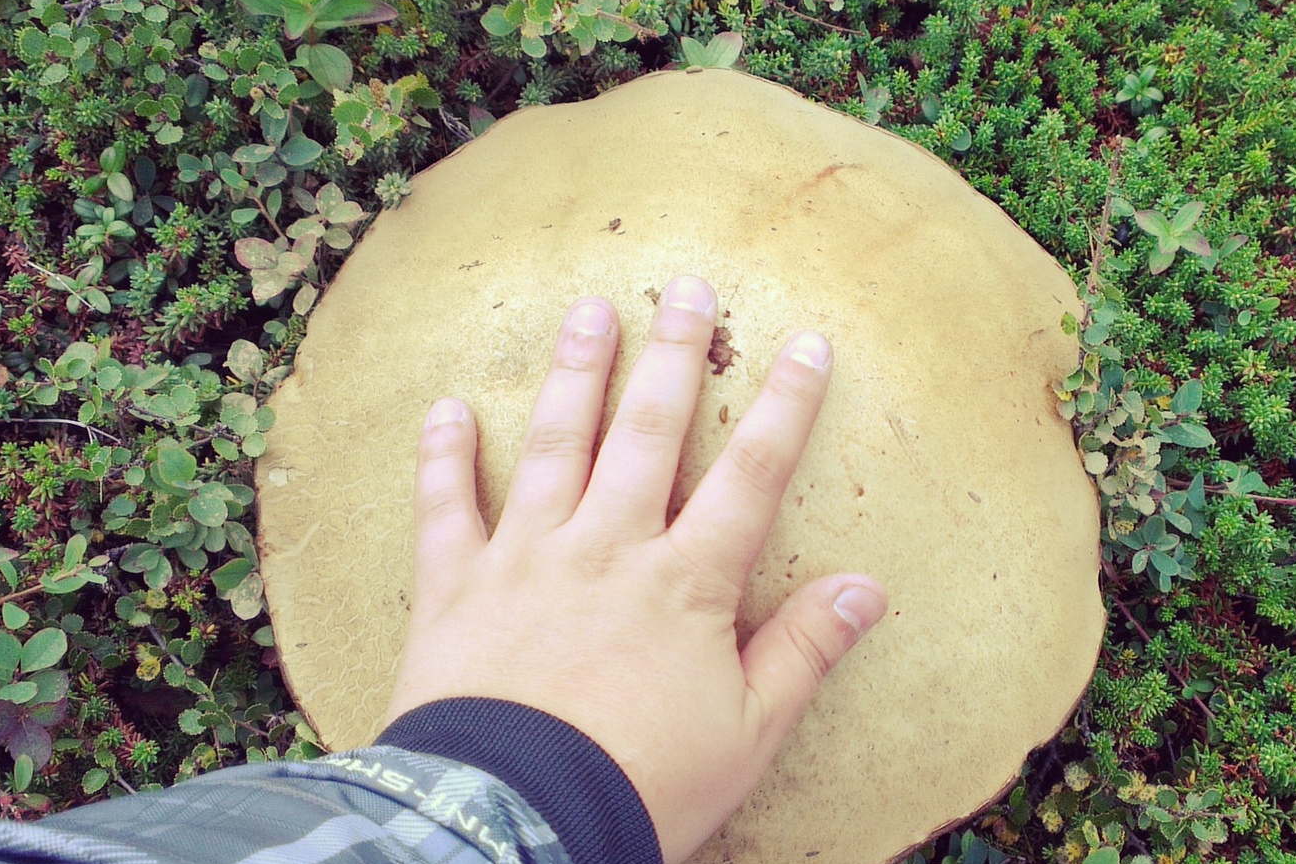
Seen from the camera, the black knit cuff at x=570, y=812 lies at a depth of 33 cm.
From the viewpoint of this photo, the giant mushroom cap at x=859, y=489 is 38 cm away.
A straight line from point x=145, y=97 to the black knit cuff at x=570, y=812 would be 32 cm long.
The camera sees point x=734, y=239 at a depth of 40 cm.
